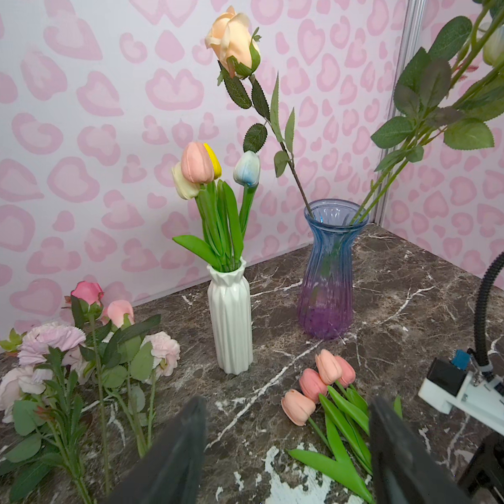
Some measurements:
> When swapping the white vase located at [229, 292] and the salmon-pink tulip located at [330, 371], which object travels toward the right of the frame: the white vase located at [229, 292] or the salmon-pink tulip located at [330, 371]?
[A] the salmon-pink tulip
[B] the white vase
B
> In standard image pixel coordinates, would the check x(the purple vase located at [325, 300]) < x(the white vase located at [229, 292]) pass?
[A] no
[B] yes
A
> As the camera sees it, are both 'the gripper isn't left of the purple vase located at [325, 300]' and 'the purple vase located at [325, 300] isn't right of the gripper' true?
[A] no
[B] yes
A
